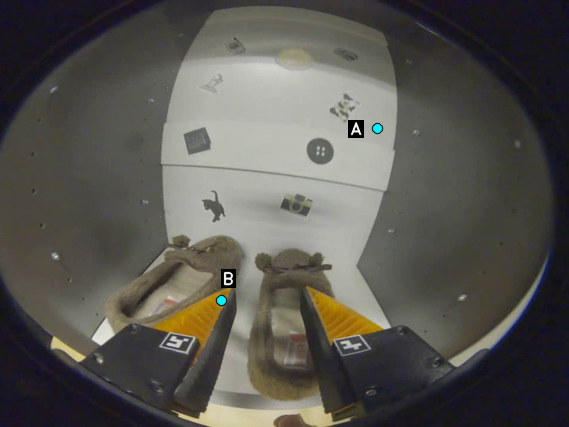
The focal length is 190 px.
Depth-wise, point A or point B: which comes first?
point B

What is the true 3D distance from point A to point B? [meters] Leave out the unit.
0.310

